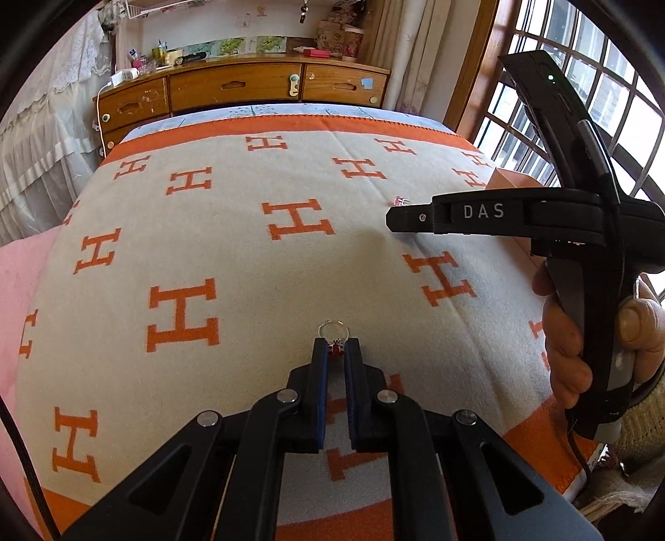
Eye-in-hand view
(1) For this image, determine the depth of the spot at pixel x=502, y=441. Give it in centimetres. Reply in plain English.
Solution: Along the camera's viewing axis, the spot at pixel x=502, y=441 is 5.1 cm out.
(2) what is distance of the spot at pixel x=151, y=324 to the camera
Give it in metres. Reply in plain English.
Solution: The depth of the spot at pixel x=151, y=324 is 0.120 m.
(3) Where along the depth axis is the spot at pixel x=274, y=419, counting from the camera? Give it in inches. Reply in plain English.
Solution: In this image, the depth of the spot at pixel x=274, y=419 is roughly 2.6 in.
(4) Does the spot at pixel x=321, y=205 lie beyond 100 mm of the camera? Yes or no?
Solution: Yes
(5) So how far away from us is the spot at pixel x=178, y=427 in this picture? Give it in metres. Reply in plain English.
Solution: Along the camera's viewing axis, the spot at pixel x=178, y=427 is 0.093 m out.
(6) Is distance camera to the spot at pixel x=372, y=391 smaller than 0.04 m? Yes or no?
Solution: No
